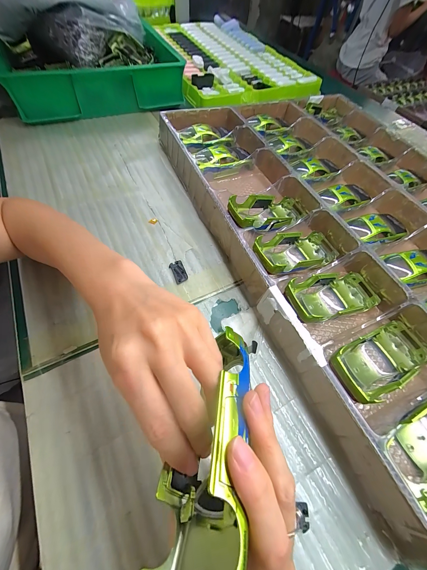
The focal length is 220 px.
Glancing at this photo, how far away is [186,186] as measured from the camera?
1.235 ft

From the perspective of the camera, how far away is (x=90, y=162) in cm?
41.0

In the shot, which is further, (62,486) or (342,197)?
(342,197)

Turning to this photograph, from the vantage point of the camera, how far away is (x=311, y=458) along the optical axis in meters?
0.206

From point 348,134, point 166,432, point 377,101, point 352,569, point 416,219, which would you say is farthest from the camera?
point 377,101

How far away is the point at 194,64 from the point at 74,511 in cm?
92.8

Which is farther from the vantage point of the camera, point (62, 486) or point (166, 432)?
point (62, 486)

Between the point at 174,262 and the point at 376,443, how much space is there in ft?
0.904

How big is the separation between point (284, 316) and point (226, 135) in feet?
1.257

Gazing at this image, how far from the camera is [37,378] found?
8.85 inches

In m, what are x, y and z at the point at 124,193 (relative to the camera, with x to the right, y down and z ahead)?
(-0.148, -0.153, 0.368)

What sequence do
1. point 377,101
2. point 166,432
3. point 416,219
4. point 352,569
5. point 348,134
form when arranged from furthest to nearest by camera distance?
point 377,101, point 348,134, point 416,219, point 352,569, point 166,432

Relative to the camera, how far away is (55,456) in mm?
194

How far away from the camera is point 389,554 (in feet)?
0.594

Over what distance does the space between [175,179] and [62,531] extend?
448mm

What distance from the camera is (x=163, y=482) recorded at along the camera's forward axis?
0.395ft

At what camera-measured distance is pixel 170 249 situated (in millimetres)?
321

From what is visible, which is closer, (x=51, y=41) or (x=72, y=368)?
(x=72, y=368)

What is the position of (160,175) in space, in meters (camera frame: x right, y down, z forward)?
(-0.098, -0.202, 0.405)

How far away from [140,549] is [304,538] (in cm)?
13.0

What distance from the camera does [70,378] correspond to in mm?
227

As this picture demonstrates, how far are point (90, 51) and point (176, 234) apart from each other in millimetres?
522

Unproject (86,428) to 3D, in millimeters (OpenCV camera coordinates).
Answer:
(-118, 134, 205)
